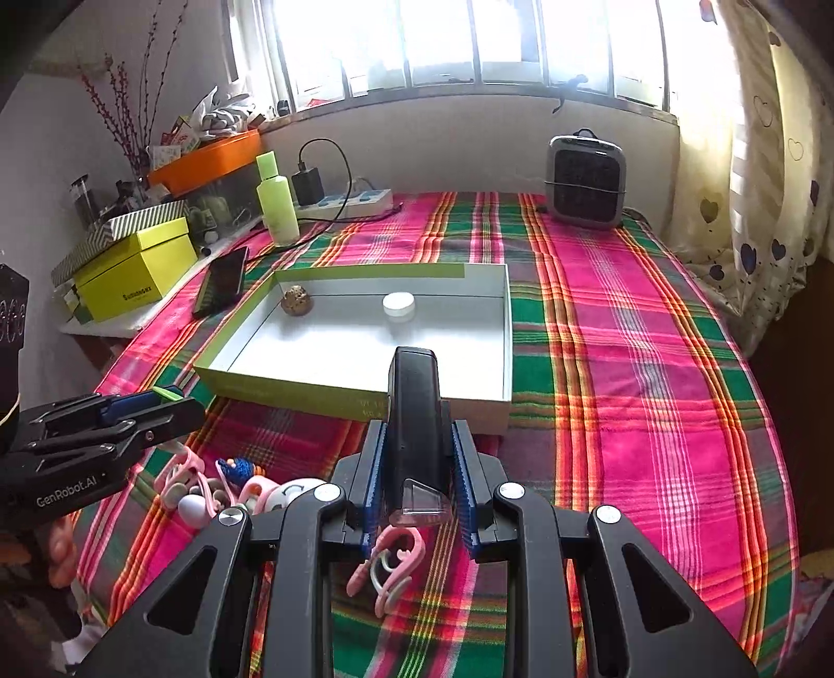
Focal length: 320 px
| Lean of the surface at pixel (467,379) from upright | 89° |
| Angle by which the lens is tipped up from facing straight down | 49° |
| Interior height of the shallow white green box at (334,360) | 3.5 centimetres |
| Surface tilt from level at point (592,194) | 87° |
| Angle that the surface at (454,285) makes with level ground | 85° |
